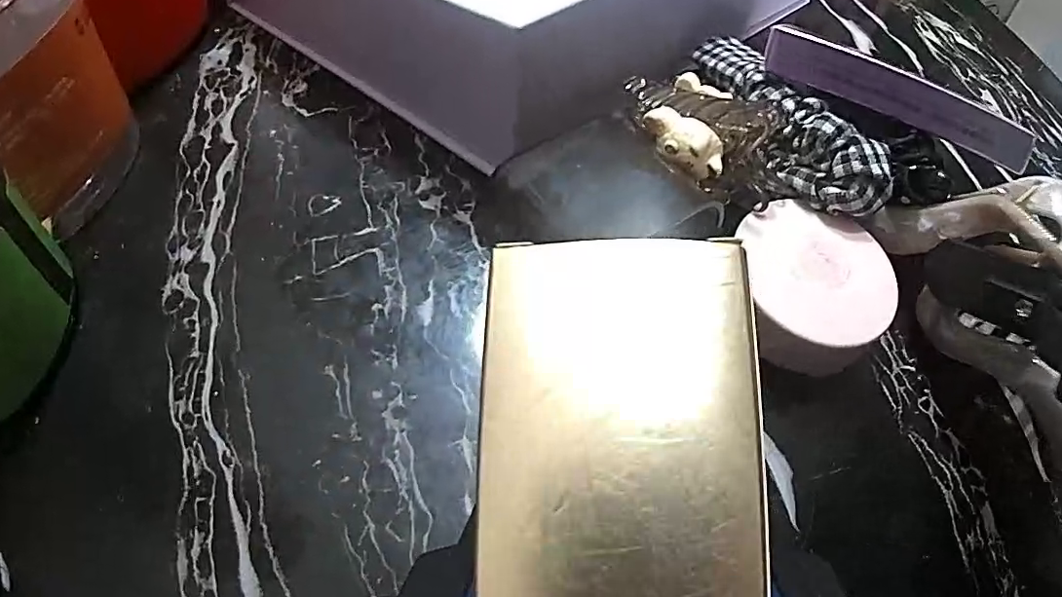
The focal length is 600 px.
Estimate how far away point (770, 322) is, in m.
0.147
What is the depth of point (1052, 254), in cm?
13.2
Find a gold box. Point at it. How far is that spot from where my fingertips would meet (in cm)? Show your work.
Where the fingertips would meet: at (615, 502), depth: about 13.1 cm
Gold box: at (622, 578), depth: about 8.2 cm
Forward = object depth - fingertip depth = 8.2 - 13.1 = -4.9 cm
Right of the fingertips: about 0.1 cm
Down from the fingertips: about -0.1 cm
Straight-line distance = sqrt(forward^2 + right^2 + down^2) = sqrt((-4.9)^2 + 0.1^2 + (-0.1)^2) = 4.9 cm
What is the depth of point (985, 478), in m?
0.154
